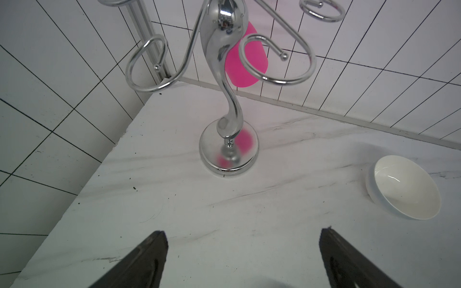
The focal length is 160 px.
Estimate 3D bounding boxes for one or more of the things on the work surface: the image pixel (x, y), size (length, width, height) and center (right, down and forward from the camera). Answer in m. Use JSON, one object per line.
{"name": "white bowl", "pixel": [397, 184], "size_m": [0.129, 0.114, 0.059], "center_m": [0.346, 0.088, 0.323]}

